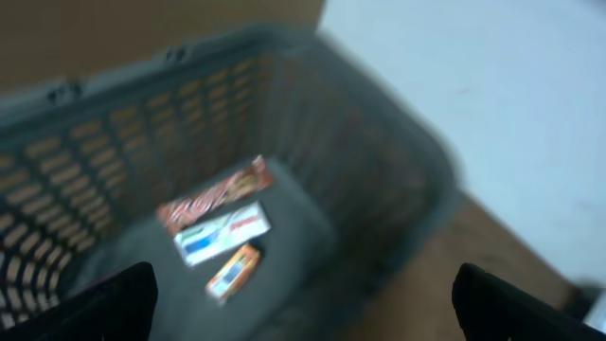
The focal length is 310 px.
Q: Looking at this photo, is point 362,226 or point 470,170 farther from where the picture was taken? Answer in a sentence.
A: Between point 362,226 and point 470,170, the object deeper in the scene is point 470,170.
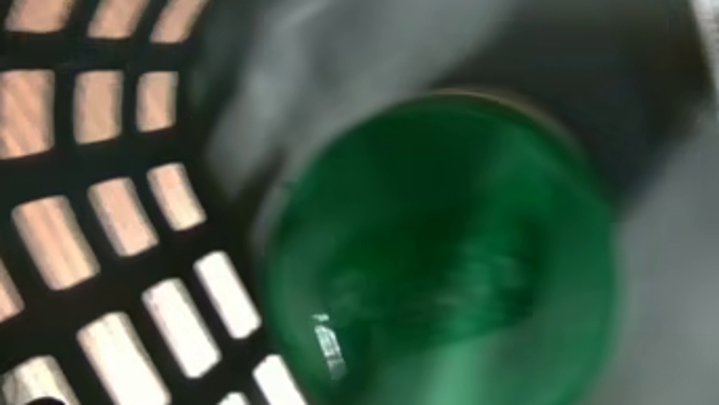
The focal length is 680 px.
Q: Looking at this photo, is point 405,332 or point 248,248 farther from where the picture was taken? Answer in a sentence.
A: Between point 405,332 and point 248,248, the object deeper in the scene is point 248,248.
